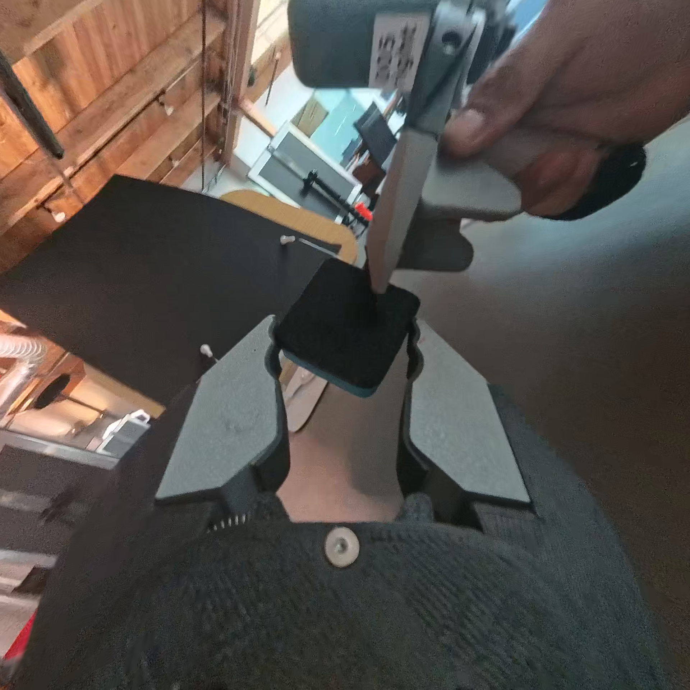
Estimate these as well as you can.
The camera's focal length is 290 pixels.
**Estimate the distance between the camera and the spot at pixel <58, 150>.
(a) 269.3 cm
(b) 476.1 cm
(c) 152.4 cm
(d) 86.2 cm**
(a)

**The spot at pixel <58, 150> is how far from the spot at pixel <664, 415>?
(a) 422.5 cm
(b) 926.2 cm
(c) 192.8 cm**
(a)

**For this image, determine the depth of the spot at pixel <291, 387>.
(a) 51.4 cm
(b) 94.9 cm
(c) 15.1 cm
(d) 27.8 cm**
(a)

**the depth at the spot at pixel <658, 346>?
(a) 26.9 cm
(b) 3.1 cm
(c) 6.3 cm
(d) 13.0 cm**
(d)

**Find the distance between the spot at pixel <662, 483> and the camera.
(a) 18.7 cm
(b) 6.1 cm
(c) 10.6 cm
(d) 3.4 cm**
(c)

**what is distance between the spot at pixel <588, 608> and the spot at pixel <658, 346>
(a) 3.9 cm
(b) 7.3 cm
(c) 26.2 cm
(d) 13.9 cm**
(d)

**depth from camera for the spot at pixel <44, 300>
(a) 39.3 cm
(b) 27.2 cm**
(a)

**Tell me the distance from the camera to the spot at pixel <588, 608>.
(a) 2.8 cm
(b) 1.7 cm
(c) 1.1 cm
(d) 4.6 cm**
(d)

